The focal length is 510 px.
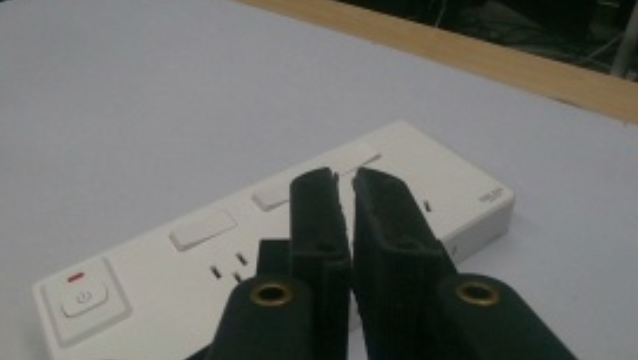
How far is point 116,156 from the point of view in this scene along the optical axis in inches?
12.82

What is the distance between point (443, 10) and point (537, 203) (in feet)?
6.10

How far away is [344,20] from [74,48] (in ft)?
0.88

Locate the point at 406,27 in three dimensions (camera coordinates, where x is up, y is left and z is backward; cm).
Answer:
(15.4, -8.7, -52.0)

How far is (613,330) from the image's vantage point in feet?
0.74

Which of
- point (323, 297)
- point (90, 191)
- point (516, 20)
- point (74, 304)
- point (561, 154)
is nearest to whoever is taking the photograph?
point (323, 297)

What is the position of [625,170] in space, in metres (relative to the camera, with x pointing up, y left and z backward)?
(0.006, -0.179, -0.310)

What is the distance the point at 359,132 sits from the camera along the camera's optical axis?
0.34 metres

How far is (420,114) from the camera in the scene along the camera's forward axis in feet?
1.18

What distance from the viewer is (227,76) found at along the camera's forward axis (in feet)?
1.34

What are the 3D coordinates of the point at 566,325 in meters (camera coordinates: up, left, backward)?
(-0.063, -0.106, -0.227)

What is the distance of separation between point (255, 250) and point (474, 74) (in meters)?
0.29

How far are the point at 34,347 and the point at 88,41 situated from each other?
33.5cm

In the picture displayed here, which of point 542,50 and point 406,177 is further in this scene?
point 542,50

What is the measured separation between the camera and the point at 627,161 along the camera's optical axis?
0.32 metres

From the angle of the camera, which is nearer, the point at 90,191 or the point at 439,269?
the point at 439,269

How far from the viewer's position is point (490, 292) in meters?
0.07

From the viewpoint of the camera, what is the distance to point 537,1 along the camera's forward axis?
1901mm

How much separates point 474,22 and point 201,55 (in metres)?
1.86

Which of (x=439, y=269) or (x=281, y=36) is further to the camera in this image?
(x=281, y=36)

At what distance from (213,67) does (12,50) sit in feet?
0.65

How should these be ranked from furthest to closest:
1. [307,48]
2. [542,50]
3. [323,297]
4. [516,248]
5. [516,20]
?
[516,20] > [542,50] > [307,48] > [516,248] > [323,297]

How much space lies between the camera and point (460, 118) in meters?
0.35
